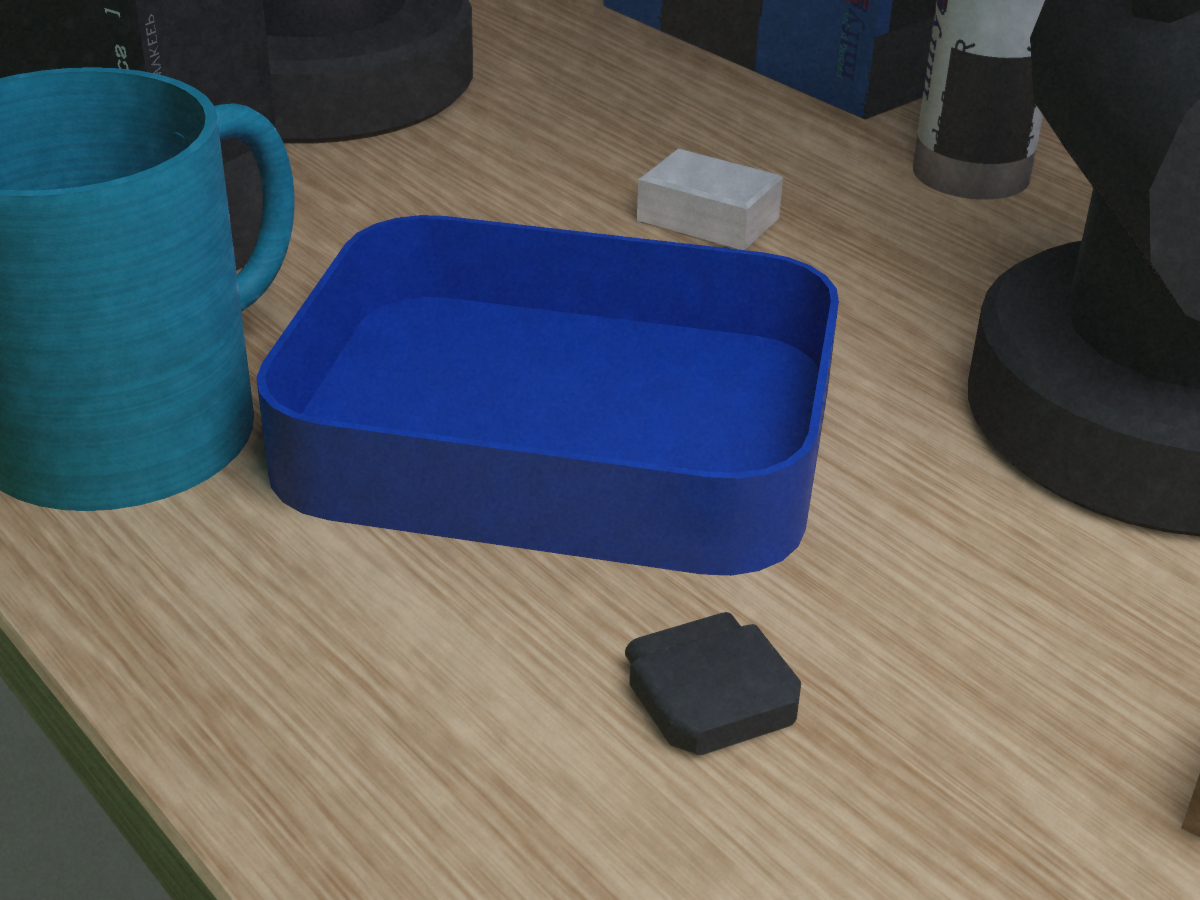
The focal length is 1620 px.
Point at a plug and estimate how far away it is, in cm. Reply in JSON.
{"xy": [713, 683], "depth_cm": 38.7}
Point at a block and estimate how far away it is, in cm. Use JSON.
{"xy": [709, 199], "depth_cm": 57.9}
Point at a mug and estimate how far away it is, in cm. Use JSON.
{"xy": [125, 285], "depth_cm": 41.8}
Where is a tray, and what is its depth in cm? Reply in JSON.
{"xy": [556, 382], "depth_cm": 50.6}
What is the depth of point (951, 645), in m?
0.41
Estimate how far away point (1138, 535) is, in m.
0.45
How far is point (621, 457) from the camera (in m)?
0.47
